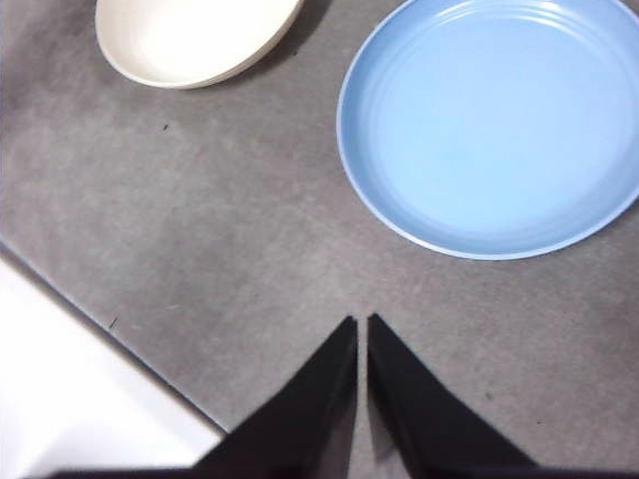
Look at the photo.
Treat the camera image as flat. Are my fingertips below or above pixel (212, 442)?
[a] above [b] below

[a] above

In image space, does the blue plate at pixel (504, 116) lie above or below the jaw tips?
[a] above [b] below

[a] above

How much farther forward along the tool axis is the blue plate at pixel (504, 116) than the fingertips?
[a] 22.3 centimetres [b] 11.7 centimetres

[a] 22.3 centimetres

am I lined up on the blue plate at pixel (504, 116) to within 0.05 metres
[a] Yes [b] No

[b] No

